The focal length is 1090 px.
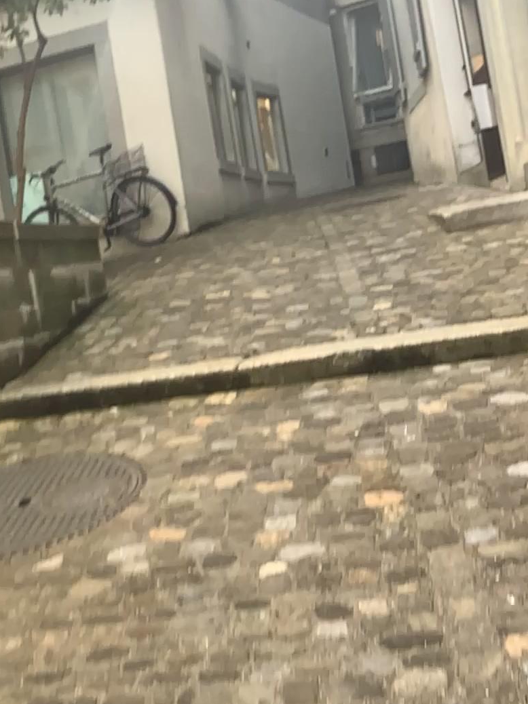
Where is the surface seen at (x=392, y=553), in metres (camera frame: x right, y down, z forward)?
(0.30, 0.47, 2.58)

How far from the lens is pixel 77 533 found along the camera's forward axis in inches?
116

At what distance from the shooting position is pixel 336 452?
3228mm

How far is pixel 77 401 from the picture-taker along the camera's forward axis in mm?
4104

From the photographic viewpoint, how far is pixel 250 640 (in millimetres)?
2331

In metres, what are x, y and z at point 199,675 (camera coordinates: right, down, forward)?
(-0.13, 0.64, 2.23)

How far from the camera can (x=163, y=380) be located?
4115mm

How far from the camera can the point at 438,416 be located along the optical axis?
3.36m

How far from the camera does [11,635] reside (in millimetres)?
2479

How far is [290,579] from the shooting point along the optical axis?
8.35 ft

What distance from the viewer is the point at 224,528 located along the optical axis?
2841mm
